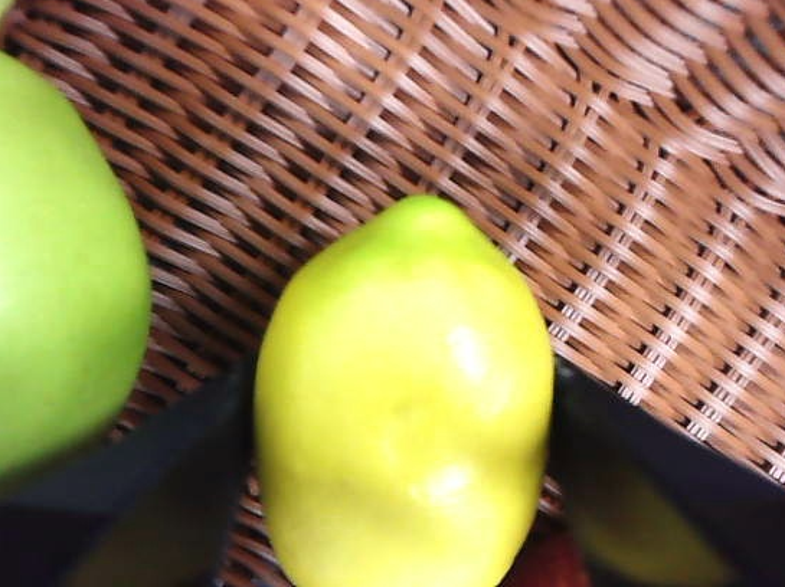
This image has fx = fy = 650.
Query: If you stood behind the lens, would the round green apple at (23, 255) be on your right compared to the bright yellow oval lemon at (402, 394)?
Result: no
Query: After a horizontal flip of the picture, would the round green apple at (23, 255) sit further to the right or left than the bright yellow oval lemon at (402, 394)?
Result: right
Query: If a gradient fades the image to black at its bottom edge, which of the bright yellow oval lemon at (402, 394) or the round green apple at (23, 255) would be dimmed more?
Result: the bright yellow oval lemon
